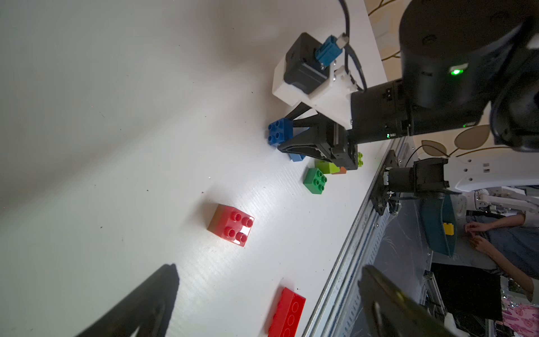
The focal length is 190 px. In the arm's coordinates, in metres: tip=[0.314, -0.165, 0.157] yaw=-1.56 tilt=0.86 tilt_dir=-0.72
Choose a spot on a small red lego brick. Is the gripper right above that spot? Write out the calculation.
Small red lego brick: at (231, 223)
Going straight down, the gripper lands at: (188, 231)
Error right in the picture ≈ 0.033 m
Error up in the picture ≈ 0.009 m
Picture right, in the arm's axes = (cos(yaw), sin(yaw)) = (cos(-1.56), sin(-1.56)) = (0.011, -1.000)
Picture up, in the arm's axes = (-sin(yaw), cos(yaw)) = (1.000, 0.011)
Move = error right · picture right + error up · picture up = 0.033 · (0.011, -1.000) + 0.009 · (1.000, 0.011) = (0.009, -0.033) m
New position = tip + move = (0.314, -0.165) + (0.009, -0.033) = (0.323, -0.198) m
Length of the move = √(0.009² + (-0.033)²) = 0.034 m
Lined up (within 0.02 m)? 0.034 ≥ 0.02, so no
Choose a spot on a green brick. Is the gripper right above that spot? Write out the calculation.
Green brick: at (315, 180)
Going straight down, the gripper lands at: (188, 231)
Error right in the picture ≈ 0.194 m
Error up in the picture ≈ 0.060 m
Picture right, in the arm's axes = (cos(yaw), sin(yaw)) = (cos(-1.56), sin(-1.56)) = (0.011, -1.000)
Picture up, in the arm's axes = (-sin(yaw), cos(yaw)) = (1.000, 0.011)
Move = error right · picture right + error up · picture up = 0.194 · (0.011, -1.000) + 0.060 · (1.000, 0.011) = (0.062, -0.193) m
New position = tip + move = (0.314, -0.165) + (0.062, -0.193) = (0.376, -0.358) m
Length of the move = √(0.062² + (-0.193)²) = 0.203 m
Lined up (within 0.02 m)? 0.203 ≥ 0.02, so no
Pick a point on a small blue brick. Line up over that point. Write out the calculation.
Small blue brick: at (281, 128)
Going straight down, the gripper lands at: (188, 231)
Error right in the picture ≈ 0.112 m
Error up in the picture ≈ 0.126 m
Picture right, in the arm's axes = (cos(yaw), sin(yaw)) = (cos(-1.56), sin(-1.56)) = (0.011, -1.000)
Picture up, in the arm's axes = (-sin(yaw), cos(yaw)) = (1.000, 0.011)
Move = error right · picture right + error up · picture up = 0.112 · (0.011, -1.000) + 0.126 · (1.000, 0.011) = (0.127, -0.111) m
New position = tip + move = (0.314, -0.165) + (0.127, -0.111) = (0.441, -0.276) m
Length of the move = √(0.127² + (-0.111)²) = 0.169 m
Lined up to begin with (within 0.02 m)? 0.169 ≥ 0.02, so no
